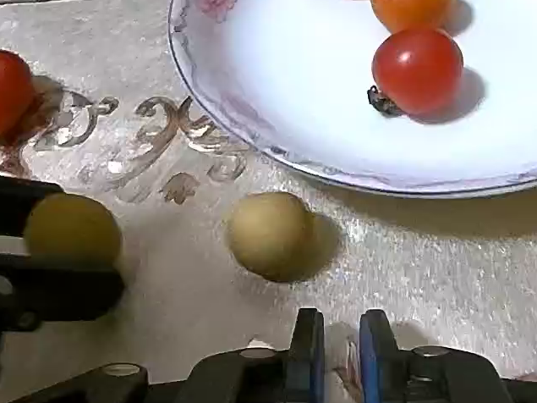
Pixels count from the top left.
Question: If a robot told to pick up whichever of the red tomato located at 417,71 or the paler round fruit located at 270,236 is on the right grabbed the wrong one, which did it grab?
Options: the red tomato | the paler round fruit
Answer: the paler round fruit

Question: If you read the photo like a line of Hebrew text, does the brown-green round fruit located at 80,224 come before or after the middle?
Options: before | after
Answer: after

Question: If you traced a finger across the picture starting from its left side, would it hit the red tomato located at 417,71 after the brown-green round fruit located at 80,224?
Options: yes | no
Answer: yes

